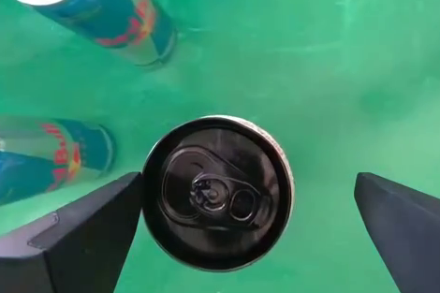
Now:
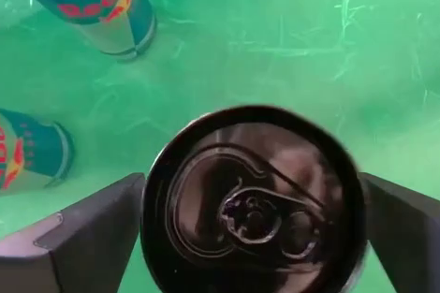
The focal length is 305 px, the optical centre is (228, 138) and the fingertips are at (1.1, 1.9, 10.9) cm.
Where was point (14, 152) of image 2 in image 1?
[73, 154]
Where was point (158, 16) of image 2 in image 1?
[177, 26]
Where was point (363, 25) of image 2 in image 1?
[365, 20]
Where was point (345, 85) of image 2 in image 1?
[349, 75]
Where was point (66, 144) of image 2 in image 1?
[110, 142]
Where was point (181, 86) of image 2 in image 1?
[200, 87]
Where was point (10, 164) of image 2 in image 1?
[71, 163]
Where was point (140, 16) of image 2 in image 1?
[161, 32]
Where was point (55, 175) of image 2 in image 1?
[103, 169]
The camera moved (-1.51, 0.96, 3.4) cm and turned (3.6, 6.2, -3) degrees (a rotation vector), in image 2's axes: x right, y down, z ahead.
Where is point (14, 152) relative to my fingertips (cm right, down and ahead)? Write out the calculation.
In image 1: (73, 154)
Lens distortion: small
Corrected for the turn = (73, 154) rotated by (-3.6, -6.2, 3) degrees = (27, 165)
Shift in x = 27 − 14 = 13 px
Pixels from centre = 27 − 228 = -201 px
Depth = (focal length × move right − pixels from centre × move ahead) ÷ shift = (305 × (-1.51) − (-201) × 3.4) ÷ 13 = (-460.55 − (-683.4)) ÷ 13 = 222.85 ÷ 13 = 17.1 cm
Right of the camera ≈ -12.2 cm
Down from the camera ≈ 0.8 cm
From the fingertips = (right, down, depth) − fingertips = (-12.2, 0.8, 17.1) − (1.1, 1.9, 10.9) = (-13.3, -1.1, 6.2) cm
Would closing now pinch that exact spot? no
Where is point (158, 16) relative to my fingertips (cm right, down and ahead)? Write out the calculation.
In image 1: (177, 26)
Lens distortion: small
Corrected for the turn = (177, 26) rotated by (-3.6, -6.2, 3) degrees = (149, 42)
Shift in y = 42 − 16 = 26 px
Pixels from centre = 42 − 138 = -96 px
Depth = (focal length × move down − pixels from centre × move ahead) ÷ shift = (305 × 0.96 − (-96) × 3.4) ÷ 26 = (292.8 − (-326.4)) ÷ 26 = 619.2 ÷ 26 = 23.8 cm
Right of the camera = (x − centre x) × depth ÷ focal length = (158 − 228) × 23.8 ÷ 305 = -5.5 cm
Down from the camera = (y − centre y) × depth ÷ focal length = (16 − 138) × 23.8 ÷ 305 = -9.5 cm
From the fingertips = (right, down, depth) − fingertips = (-5.5, -9.5, 23.8) − (1.1, 1.9, 10.9) = (-6.6, -11.4, 12.9) cm
Would closing now pinch that exact spot? no
